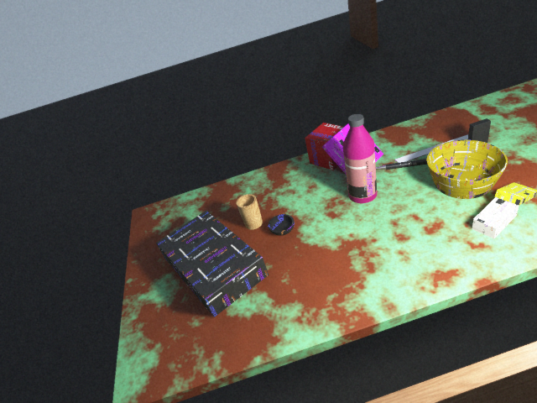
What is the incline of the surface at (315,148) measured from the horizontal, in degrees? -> 90°
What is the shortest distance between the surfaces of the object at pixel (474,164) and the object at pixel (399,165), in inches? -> 1.1 inches
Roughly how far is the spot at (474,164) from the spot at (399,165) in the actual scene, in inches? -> 6.3 inches
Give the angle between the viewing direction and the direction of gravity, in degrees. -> 52°
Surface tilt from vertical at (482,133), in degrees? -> 0°
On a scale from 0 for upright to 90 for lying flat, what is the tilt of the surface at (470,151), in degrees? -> 17°
